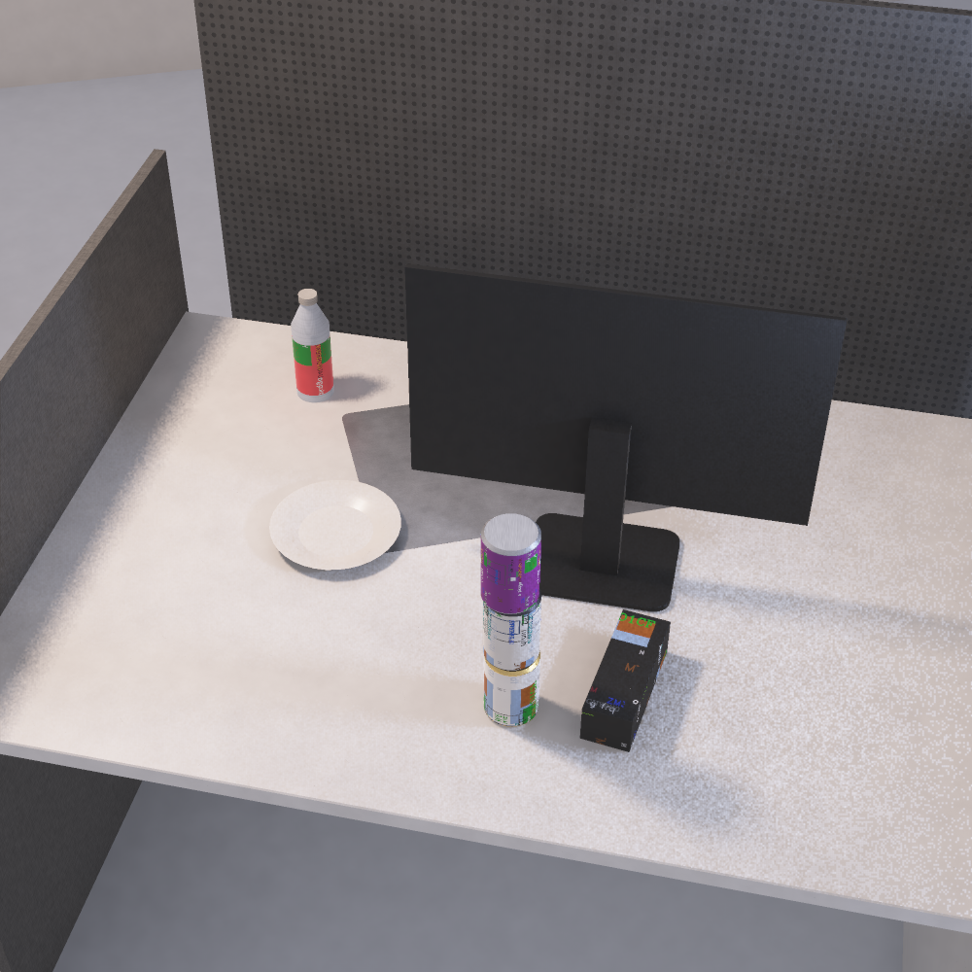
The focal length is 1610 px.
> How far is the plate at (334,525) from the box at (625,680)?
1.8 feet
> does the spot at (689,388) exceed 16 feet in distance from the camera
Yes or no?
No
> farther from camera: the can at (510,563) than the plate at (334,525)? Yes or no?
No
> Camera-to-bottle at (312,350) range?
8.5 feet
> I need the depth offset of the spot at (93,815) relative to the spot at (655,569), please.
1.3 feet
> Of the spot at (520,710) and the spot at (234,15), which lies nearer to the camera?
The spot at (520,710)
